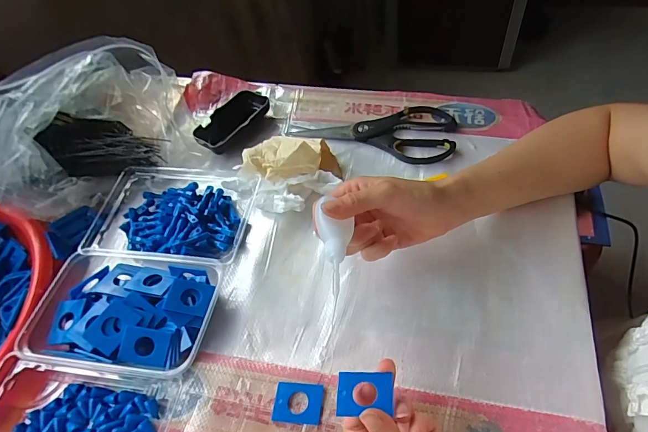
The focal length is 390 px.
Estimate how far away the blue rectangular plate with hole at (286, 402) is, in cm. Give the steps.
Edge pixels: (273, 401), (322, 406)
Physical span parallel to the image plane ≈ 4.3 cm
Span in the image = √((322 − 273)² + (406 − 401)²) = 49 px
Depth = focal length × physical span / span in the image = 390 × 4.3 / 49 = 34.2 cm
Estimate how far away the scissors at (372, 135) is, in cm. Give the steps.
Edge pixels: (294, 131), (455, 131)
Physical span parallel to the image plane ≈ 21.6 cm
Span in the image = 455 − 294 = 161 px
Depth = focal length × physical span / span in the image = 390 × 21.6 / 161 = 52.3 cm
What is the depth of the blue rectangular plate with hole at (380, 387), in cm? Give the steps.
Edge pixels: (336, 395), (394, 395)
Physical span parallel to the image plane ≈ 4.3 cm
Span in the image = 394 − 336 = 58 px
Depth = focal length × physical span / span in the image = 390 × 4.3 / 58 = 28.9 cm
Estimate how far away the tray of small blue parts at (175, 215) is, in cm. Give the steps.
Edge pixels: (94, 218), (249, 230)
Physical span parallel to the image plane ≈ 17.8 cm
Span in the image = √((249 − 94)² + (230 − 218)²) = 155 px
Depth = focal length × physical span / span in the image = 390 × 17.8 / 155 = 44.8 cm
